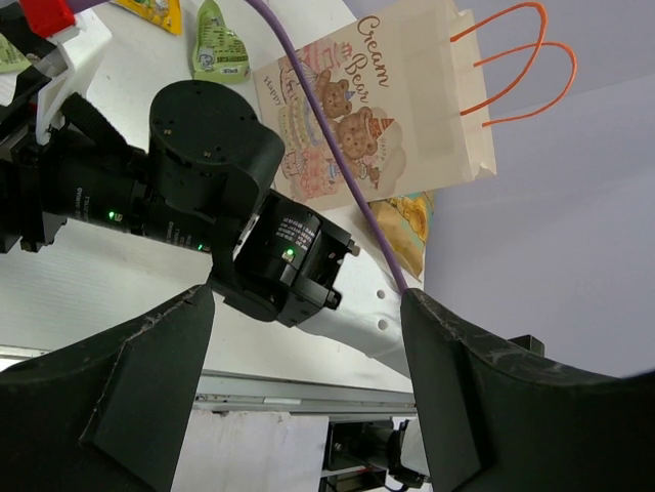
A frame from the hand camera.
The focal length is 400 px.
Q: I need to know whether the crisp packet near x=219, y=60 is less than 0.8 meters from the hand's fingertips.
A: Yes
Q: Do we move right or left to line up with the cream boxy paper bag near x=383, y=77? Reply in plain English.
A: With the gripper as reference, the cream boxy paper bag near x=383, y=77 sits to the right.
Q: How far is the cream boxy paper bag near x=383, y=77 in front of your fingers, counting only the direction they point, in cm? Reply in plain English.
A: Ignoring sideways offset, the cream boxy paper bag near x=383, y=77 is ahead of the fingertips along the tool axis by 35.5 centimeters.
